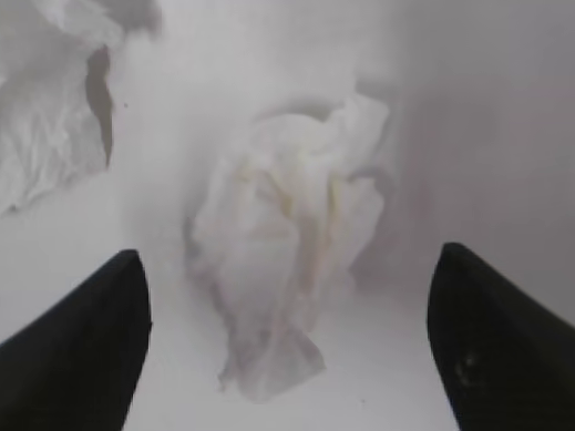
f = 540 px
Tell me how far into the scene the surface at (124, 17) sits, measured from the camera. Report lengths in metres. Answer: 0.128 m.
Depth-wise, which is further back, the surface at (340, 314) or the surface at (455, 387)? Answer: The surface at (340, 314).
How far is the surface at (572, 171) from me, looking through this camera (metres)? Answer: 0.142 m.
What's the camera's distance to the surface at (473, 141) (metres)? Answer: 0.139 m.
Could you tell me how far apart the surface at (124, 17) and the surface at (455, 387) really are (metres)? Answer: 0.110 m.
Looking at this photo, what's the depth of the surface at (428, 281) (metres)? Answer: 0.158 m.
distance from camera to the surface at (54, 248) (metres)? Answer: 0.155 m.
